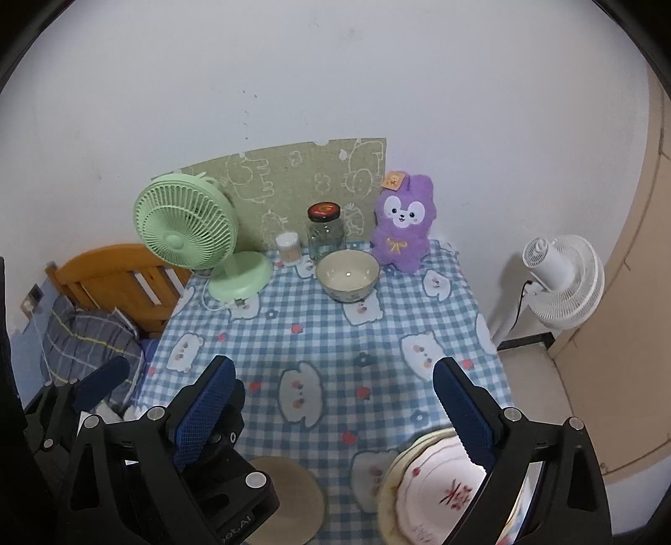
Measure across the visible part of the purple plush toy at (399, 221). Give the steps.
Real size: about 12.0 cm
Endpoints: (376, 218), (430, 226)
Size in pixels = sqrt((430 - 376)^2 + (226 - 218)^2) = 55 px
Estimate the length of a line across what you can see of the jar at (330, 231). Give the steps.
Real size: about 8.2 cm
Endpoints: (307, 233), (344, 231)
Size in pixels = sqrt((344 - 307)^2 + (233 - 231)^2) = 37 px
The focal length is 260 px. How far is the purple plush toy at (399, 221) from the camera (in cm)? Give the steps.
Distance = focal length * real size / size in pixels = 260 * 12.0 / 55 = 56.7 cm
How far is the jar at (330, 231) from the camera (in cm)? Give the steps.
Distance = focal length * real size / size in pixels = 260 * 8.2 / 37 = 57.6 cm
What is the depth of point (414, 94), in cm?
40.3
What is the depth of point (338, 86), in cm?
39.9
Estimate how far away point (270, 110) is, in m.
0.432
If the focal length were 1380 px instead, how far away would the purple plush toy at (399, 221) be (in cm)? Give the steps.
Distance = focal length * real size / size in pixels = 1380 * 12.0 / 55 = 301.1 cm
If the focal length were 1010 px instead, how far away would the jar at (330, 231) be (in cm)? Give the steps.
Distance = focal length * real size / size in pixels = 1010 * 8.2 / 37 = 223.8 cm
